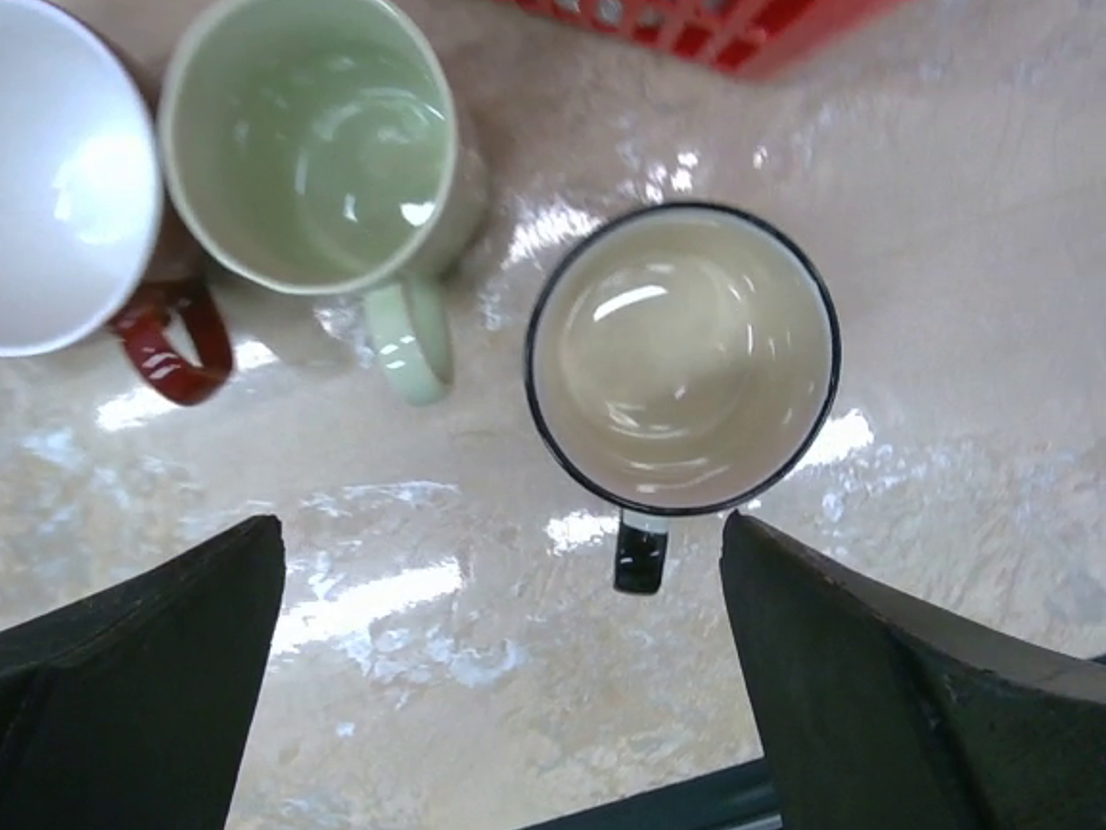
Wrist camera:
The width across the white mug @ <687, 349> works out to 9 centimeters.
The actual distance between the green mug @ <324, 171> and the white mug @ <687, 349> is close to 16 centimeters.
